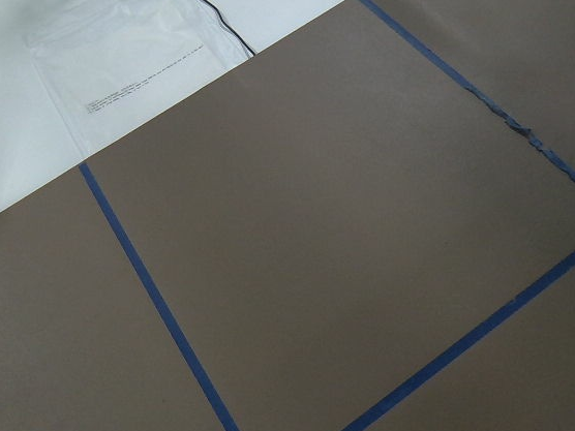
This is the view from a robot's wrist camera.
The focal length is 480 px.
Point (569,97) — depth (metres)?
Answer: 0.515
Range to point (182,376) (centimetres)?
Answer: 43.8
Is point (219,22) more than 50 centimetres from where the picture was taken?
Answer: Yes.
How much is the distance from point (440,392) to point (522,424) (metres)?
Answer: 0.067
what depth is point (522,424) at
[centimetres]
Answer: 39.0
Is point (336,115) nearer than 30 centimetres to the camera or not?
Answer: No.
